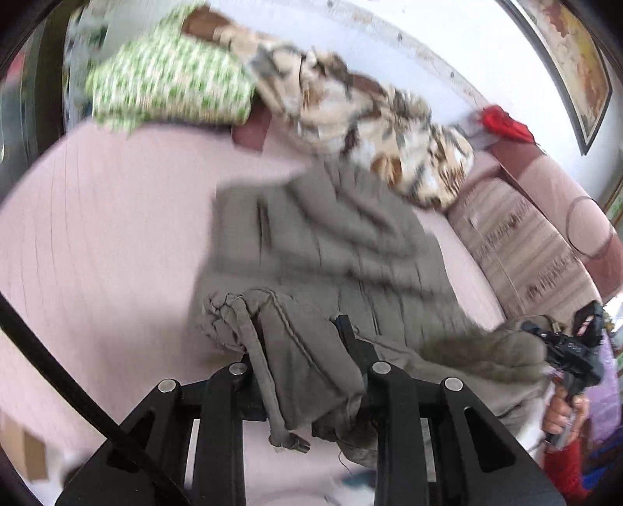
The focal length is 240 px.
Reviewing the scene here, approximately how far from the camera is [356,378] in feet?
0.262

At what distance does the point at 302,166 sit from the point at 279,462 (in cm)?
69.8

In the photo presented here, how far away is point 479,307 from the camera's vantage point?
0.551 meters

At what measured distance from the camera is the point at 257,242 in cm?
31.3

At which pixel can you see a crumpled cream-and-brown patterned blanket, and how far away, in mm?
(358, 117), 622 mm

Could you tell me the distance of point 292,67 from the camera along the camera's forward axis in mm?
524

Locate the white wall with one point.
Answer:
(448, 43)

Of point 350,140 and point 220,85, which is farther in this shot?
point 350,140

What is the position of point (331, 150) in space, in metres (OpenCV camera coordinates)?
(0.061, -0.318, 0.640)

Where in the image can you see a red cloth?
(506,123)

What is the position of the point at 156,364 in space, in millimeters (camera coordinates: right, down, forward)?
(-169, 115, 206)

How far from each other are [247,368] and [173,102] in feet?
2.054

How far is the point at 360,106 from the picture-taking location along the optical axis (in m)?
0.619

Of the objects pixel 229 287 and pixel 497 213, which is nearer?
pixel 229 287

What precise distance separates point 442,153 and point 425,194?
0.228 meters

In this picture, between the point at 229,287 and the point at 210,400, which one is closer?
the point at 210,400

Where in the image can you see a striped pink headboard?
(526, 238)

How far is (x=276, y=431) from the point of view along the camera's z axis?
7.2 centimetres

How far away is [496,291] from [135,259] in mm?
970

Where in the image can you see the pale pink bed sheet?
(101, 241)

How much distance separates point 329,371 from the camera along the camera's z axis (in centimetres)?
8.4

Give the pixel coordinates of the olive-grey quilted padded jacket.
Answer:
(331, 249)

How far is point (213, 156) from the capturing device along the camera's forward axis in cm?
51.5
